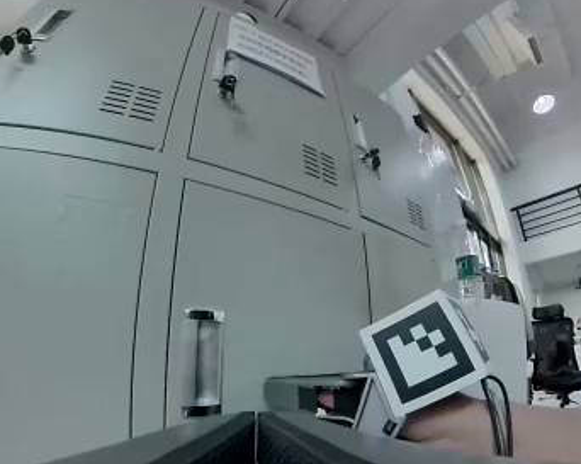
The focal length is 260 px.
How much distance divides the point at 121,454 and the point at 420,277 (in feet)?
1.827

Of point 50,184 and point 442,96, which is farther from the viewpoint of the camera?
point 442,96

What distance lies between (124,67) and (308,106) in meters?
0.315

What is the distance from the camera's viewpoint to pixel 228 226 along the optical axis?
288mm

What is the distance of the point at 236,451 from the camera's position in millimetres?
70

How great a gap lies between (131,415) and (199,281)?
14.5 centimetres

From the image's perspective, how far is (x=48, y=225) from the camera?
17.7 centimetres

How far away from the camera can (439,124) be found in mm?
4699

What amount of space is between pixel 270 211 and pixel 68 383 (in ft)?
0.948

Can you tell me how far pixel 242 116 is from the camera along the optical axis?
0.371m

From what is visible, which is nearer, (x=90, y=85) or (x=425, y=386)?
(x=425, y=386)

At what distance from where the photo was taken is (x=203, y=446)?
59 mm

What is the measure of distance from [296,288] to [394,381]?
0.179 m

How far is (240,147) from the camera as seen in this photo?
0.345 m

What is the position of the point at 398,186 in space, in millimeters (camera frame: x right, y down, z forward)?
(241, -107, 578)

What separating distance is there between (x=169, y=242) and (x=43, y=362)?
163 mm

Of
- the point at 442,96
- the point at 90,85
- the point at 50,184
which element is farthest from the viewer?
the point at 442,96

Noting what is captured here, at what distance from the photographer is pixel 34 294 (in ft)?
0.491

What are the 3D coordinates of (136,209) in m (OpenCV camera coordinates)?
(-0.153, -0.028, 0.233)

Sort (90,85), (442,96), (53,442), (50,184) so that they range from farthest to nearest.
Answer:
(442,96) > (90,85) > (50,184) > (53,442)

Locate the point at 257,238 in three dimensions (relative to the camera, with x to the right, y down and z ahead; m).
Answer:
(-0.039, 0.008, 0.305)

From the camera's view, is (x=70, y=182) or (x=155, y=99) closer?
(x=70, y=182)

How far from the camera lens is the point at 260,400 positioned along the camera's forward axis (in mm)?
230
